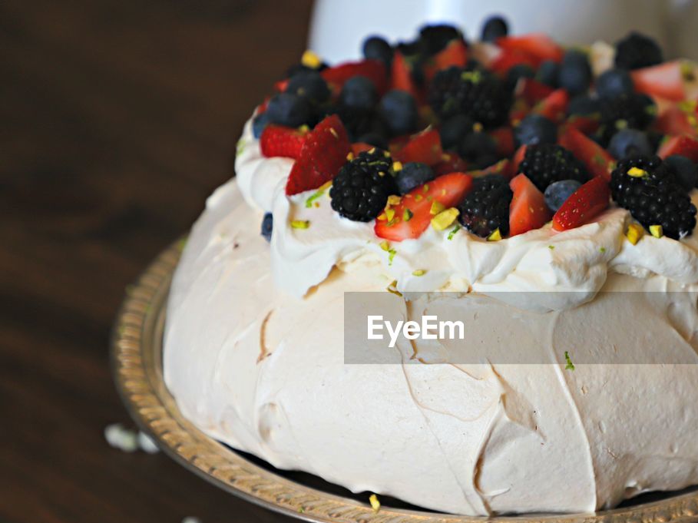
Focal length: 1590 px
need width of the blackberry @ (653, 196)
2.0 cm.
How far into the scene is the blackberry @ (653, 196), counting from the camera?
53.1 cm.
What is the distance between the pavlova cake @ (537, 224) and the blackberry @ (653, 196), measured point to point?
4.0 cm.
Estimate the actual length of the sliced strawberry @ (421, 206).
3.7 cm.
